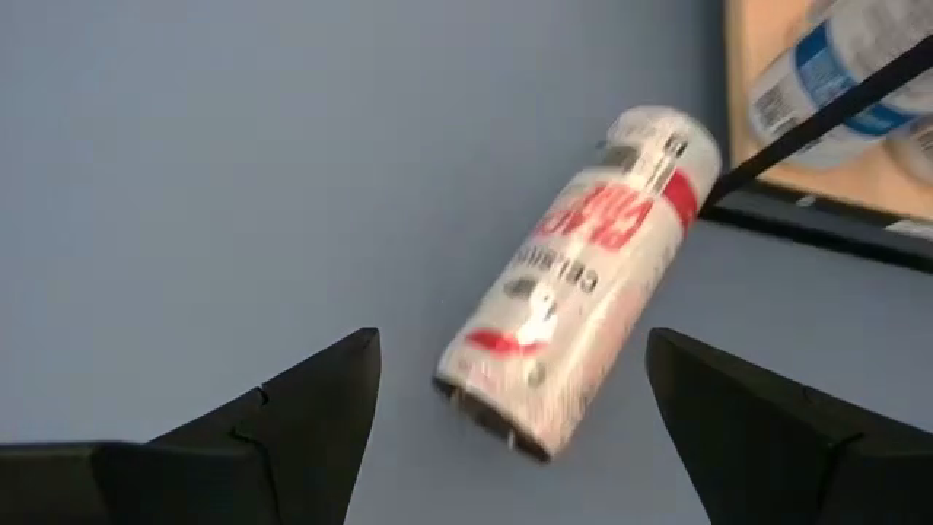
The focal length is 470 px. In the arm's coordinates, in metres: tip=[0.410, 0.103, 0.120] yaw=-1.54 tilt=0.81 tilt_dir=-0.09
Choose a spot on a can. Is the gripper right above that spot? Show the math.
Can: pixel (509, 423)
Going straight down, the gripper lands at: (480, 396)
Offset right in the picture ≈ 0.011 m
Offset up in the picture ≈ -0.007 m
Picture right, in the arm's axes = (cos(yaw), sin(yaw)) = (cos(-1.54), sin(-1.54)) = (0.031, -1.000)
Picture up, in the arm's axes = (-sin(yaw), cos(yaw)) = (1.000, 0.031)
Move = offset right × picture right + offset up × picture up = 0.011 × (0.031, -1.000) + (-0.007) × (1.000, 0.031) = (-0.007, -0.011) m
Target = tip + move = (0.410, 0.103) + (-0.007, -0.011) = (0.403, 0.092) m
Distance to move = √((-0.007)² + (-0.011)²) = 0.013 m
Lined up (within 0.02 m)? 0.013 < 0.02, so yes
